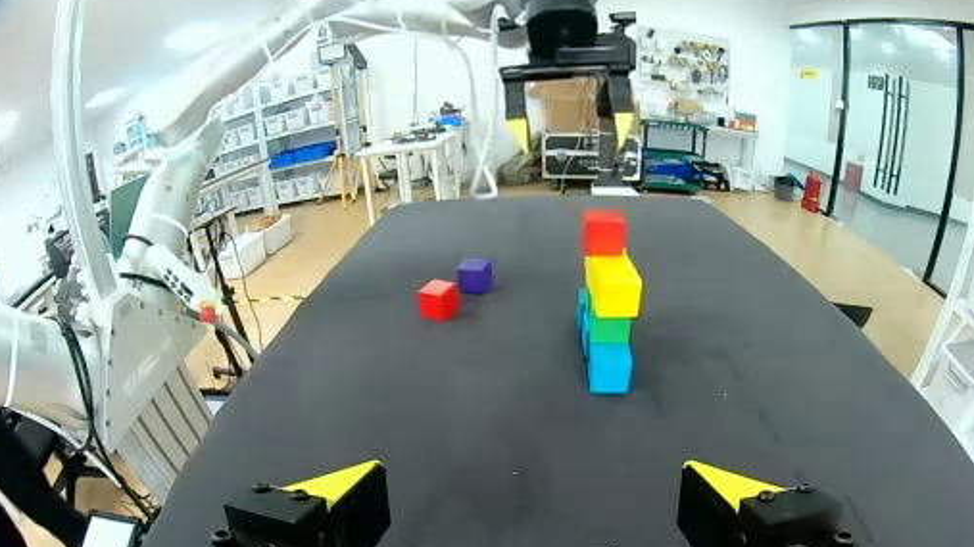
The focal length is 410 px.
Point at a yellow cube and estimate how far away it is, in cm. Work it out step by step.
Pixel: (615, 283)
Opposite edges: (591, 289), (640, 284)
Span in the image = √((640 - 591)² + (289 - 284)²) = 49 px
Physical span ≈ 3.6 cm
Distance from the camera = focal length × physical span / span in the image = 410 × 3.6 / 49 = 30.1 cm
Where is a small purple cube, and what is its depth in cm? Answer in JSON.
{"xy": [473, 271], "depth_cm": 44.1}
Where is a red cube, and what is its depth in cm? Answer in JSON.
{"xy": [435, 296], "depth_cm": 39.3}
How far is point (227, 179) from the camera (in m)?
2.31
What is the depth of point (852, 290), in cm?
218.8
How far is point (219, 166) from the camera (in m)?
3.68
